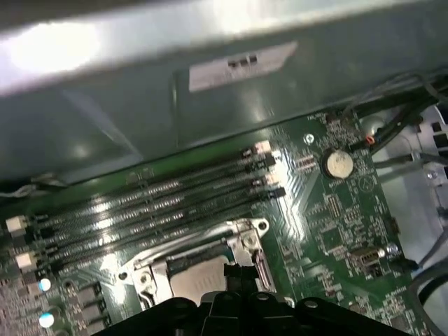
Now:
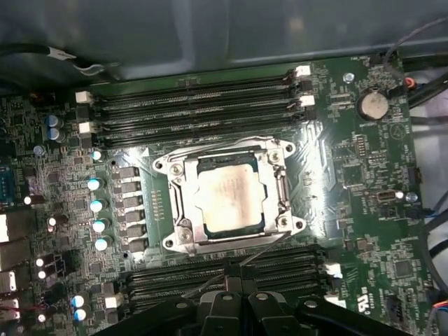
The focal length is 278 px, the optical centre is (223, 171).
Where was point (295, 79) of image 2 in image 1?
[256, 154]
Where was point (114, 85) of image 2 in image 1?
[55, 194]
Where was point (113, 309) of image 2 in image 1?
out of view
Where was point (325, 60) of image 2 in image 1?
[282, 124]
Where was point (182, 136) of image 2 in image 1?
[144, 237]
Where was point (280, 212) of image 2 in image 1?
hidden
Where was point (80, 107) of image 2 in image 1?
[15, 236]
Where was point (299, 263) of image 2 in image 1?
out of view
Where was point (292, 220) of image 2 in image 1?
hidden
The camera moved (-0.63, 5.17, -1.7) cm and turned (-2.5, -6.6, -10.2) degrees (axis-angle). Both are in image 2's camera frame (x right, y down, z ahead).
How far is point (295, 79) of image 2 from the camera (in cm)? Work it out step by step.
In image 1: (256, 154)
Lens distortion: small
Without the rotation = (256, 154) rotated by (2.5, 6.6, 10.2) degrees = (293, 151)
Shift in y = 151 − 79 = 72 px
Pixels from centre = 151 − 171 = -20 px
Depth = (focal length × move down − pixels from centre × move ahead) ÷ shift = (278 × 5.17 − (-20) × (-1.7)) ÷ 72 = (1437.26 − 34) ÷ 72 = 1403.26 ÷ 72 = 19.5 cm
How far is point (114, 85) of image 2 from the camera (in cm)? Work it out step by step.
In image 1: (55, 194)
Lens distortion: small
Without the rotation = (55, 194) rotated by (2.5, 6.6, 10.2) degrees = (96, 155)
Shift in y = 155 − 85 = 70 px
Pixels from centre = 155 − 171 = -16 px
Depth = (focal length × move down − pixels from centre × move ahead) ÷ shift = (278 × 5.17 − (-16) × (-1.7)) ÷ 70 = (1437.26 − 27.2) ÷ 70 = 1410.06 ÷ 70 = 20.1 cm
